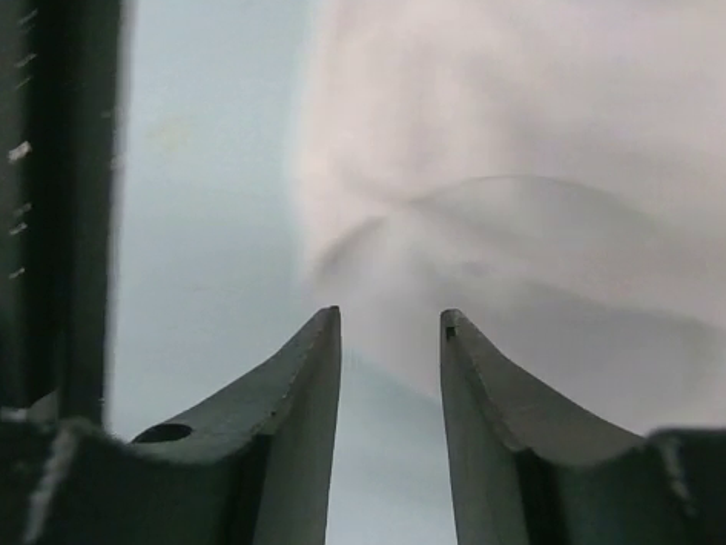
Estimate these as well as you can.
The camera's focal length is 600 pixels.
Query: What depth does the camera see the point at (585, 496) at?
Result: About 4.6 centimetres from the camera.
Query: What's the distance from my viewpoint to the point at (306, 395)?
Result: Maybe 9.5 centimetres.
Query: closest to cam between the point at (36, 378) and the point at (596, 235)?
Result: It looks like the point at (596, 235) is nearer.
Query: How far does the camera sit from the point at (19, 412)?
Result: Approximately 24.4 centimetres.
